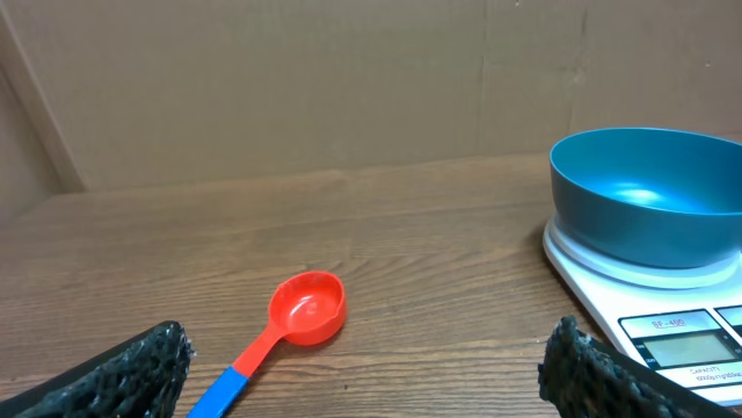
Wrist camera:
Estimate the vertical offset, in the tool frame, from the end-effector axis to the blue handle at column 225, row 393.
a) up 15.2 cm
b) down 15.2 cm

b

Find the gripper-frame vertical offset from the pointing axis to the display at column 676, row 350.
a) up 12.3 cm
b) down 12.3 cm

b

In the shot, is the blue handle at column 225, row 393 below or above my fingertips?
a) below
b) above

a

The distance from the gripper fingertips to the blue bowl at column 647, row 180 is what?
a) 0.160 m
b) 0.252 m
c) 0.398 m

c

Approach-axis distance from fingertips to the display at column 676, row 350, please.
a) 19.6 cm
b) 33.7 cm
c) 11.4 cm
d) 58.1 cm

c

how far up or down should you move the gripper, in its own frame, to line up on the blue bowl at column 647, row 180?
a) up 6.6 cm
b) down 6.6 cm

b

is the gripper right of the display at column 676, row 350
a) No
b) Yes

a

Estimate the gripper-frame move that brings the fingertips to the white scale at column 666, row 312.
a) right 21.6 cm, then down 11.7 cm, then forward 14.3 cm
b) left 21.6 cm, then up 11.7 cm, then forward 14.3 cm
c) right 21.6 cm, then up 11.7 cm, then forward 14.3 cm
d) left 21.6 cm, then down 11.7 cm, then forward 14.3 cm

a

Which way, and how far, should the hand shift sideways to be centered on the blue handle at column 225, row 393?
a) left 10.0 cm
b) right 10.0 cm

a

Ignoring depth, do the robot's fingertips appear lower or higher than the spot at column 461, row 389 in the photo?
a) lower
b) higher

b

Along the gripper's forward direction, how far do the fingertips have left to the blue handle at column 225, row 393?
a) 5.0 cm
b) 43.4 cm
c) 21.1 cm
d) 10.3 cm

d

